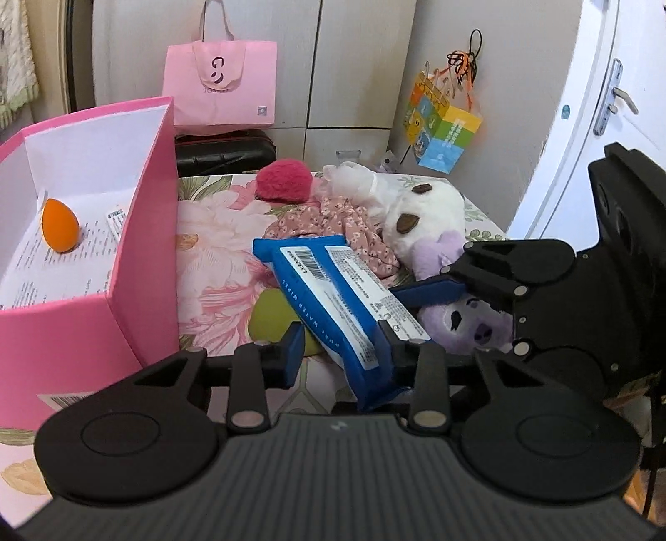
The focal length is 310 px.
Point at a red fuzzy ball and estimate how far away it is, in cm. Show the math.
Position in the image: (284, 182)
Endpoints: (256, 177), (312, 184)
Apparent size = sqrt((312 - 256)^2 + (184 - 177)^2) = 56 px
True size: about 6.1 cm
Distance from the camera = focal length * true size / apparent size = 310 * 6.1 / 56 = 33.8 cm
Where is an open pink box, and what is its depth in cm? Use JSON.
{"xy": [137, 234], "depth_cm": 11.3}
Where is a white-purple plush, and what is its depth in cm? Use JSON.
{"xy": [428, 220], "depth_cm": 23.8}
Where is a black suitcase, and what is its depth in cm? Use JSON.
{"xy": [224, 149], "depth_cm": 75.7}
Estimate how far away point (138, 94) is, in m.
0.70
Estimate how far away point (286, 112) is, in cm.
94.5
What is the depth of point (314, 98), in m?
0.95
